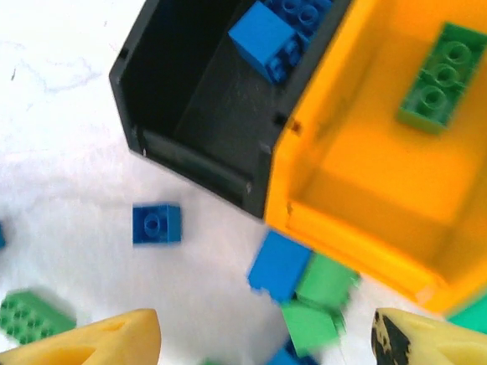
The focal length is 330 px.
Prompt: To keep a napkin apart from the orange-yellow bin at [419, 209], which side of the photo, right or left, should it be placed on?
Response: left

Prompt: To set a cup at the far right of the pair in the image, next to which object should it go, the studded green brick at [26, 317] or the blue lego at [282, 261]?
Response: the blue lego

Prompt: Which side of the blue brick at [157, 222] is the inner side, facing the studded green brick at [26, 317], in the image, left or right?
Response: left

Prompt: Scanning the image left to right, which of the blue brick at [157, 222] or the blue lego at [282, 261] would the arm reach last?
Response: the blue lego

